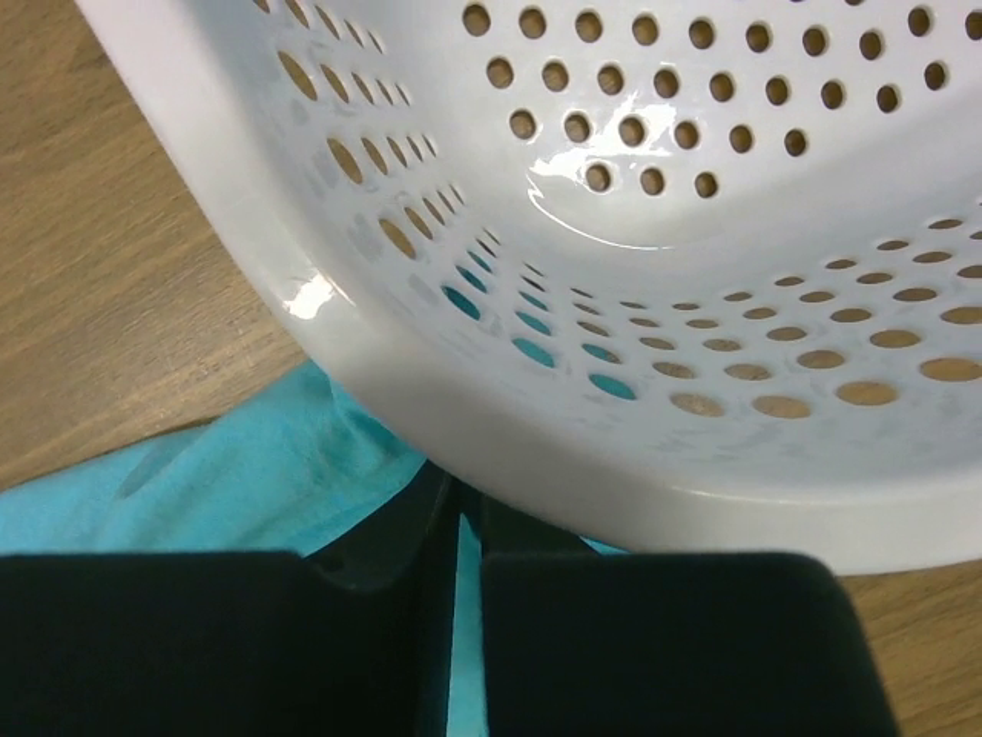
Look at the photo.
Q: How far to the side of the end effector does the basket at column 639, row 257 lie (millimetres)?
A: 39 mm right
